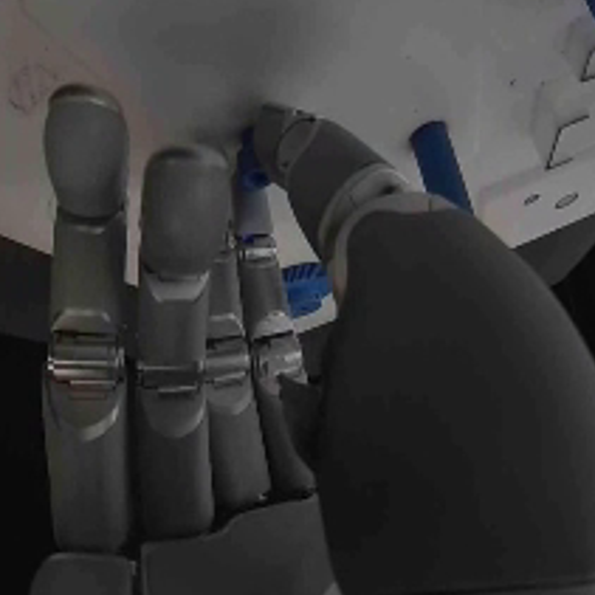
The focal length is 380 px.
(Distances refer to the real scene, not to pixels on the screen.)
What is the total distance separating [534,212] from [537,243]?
0.128 m

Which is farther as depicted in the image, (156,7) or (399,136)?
(399,136)

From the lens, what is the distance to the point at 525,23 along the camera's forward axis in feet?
0.369

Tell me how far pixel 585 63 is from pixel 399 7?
9.6 centimetres

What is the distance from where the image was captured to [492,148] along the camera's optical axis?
0.185 metres

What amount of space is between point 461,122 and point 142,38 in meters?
0.121

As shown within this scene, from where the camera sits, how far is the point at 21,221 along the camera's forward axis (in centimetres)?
14.8

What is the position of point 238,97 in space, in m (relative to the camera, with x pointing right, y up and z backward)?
(-0.018, 0.048, -0.108)

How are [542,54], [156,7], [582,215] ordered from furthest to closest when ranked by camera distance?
[582,215] > [542,54] > [156,7]

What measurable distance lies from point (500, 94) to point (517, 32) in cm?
3.3

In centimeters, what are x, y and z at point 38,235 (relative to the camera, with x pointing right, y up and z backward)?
(-12.7, 2.3, -16.1)

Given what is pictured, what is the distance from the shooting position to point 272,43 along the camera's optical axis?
9.3cm

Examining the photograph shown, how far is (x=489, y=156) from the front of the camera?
0.192 meters

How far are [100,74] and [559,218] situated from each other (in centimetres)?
36.4

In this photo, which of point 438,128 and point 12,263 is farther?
point 12,263

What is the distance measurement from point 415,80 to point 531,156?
5.21 inches

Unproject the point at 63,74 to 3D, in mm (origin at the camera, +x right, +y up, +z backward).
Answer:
(-73, 53, -97)

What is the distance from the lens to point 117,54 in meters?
0.083

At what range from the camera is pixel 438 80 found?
117 mm

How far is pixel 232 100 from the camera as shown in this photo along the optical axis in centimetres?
10.8

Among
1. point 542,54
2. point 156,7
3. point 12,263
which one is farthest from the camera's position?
point 12,263

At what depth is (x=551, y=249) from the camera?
0.408 metres
